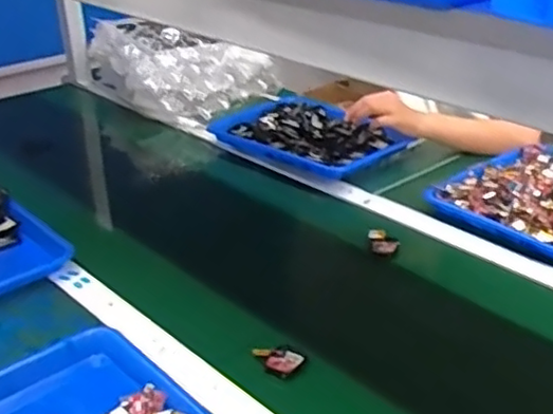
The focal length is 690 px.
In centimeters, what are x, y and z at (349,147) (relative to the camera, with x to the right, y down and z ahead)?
(12.2, -10.0, 115.0)

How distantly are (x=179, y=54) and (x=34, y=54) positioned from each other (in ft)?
2.671

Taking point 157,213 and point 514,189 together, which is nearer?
point 514,189

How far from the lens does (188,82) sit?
1358 mm

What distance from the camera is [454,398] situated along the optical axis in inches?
51.72

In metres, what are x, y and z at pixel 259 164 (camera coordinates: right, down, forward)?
(-0.028, -0.072, 1.163)

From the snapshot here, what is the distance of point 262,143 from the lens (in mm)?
1177

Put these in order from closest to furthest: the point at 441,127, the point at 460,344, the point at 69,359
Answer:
the point at 69,359 → the point at 441,127 → the point at 460,344

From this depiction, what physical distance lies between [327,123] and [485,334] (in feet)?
1.643

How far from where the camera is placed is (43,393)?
0.730 m

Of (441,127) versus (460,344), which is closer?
(441,127)

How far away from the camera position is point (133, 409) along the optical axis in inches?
26.36

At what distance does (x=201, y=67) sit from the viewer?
138.3 cm

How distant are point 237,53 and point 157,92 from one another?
0.655 ft

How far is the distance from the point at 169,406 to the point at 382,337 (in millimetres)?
749

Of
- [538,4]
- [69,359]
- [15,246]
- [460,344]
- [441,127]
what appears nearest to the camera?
[538,4]

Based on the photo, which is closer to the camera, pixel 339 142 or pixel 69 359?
pixel 69 359

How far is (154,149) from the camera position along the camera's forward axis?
1368mm

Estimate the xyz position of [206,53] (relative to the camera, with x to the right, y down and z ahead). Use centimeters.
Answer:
(-14.0, -30.9, 139.5)

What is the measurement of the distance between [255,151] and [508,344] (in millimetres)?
591

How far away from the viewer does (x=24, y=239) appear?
96.7 centimetres

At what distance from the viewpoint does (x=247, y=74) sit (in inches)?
55.33

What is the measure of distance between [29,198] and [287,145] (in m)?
0.492
